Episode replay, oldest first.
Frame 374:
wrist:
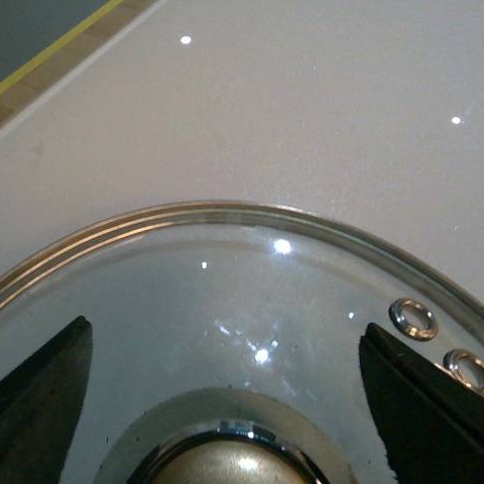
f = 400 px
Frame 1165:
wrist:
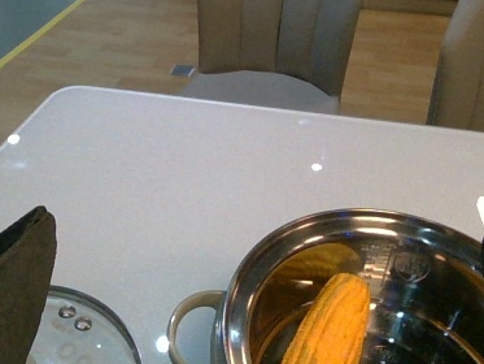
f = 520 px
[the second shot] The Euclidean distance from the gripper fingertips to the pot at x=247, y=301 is 0.274 m.
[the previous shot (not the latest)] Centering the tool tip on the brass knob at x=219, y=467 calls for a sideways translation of 0.003 m to the left.
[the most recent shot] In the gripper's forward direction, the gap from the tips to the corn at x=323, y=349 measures 0.138 m.
